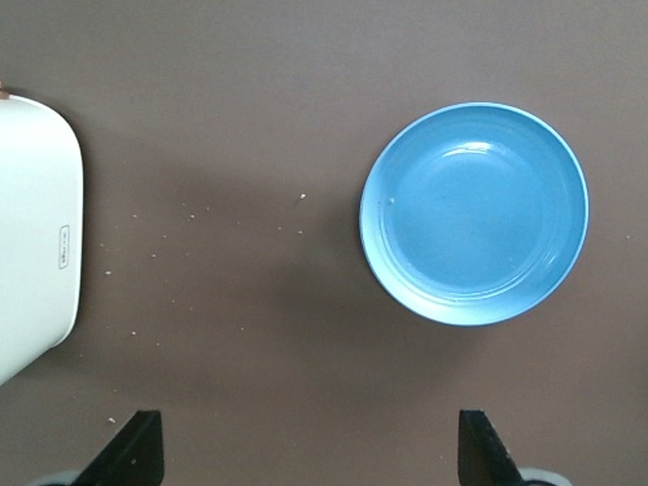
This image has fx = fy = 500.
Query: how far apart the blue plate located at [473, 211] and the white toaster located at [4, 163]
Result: 367 mm
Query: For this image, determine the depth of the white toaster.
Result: 339 mm
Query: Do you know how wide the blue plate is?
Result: 196 mm
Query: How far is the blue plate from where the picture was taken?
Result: 452 mm
